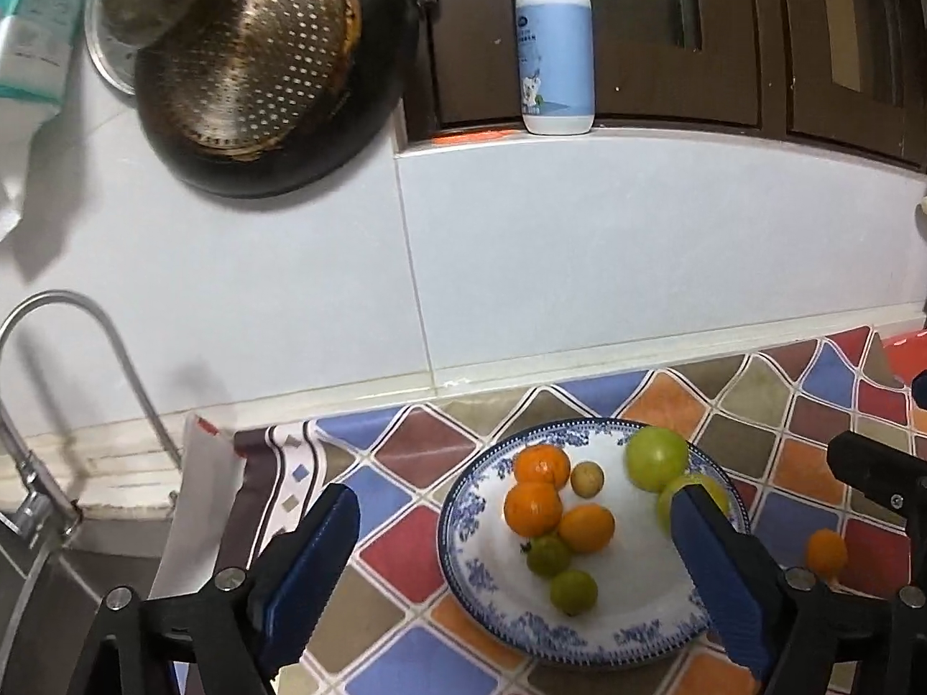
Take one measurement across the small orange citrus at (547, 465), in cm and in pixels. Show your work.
True size ≈ 4.2 cm
Endpoints: (515, 459), (570, 470)
Size in the image = √((570 − 515)² + (470 − 459)²) = 56 px
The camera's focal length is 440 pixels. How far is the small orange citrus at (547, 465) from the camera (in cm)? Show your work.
Depth = focal length × true size ÷ size in the image = 440 × 4.2 ÷ 56 = 33.0 cm
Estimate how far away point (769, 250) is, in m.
0.38
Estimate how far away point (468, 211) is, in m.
0.32
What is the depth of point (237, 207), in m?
0.28
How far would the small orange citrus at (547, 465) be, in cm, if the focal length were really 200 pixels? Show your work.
Depth = focal length × true size ÷ size in the image = 200 × 4.2 ÷ 56 = 15.0 cm
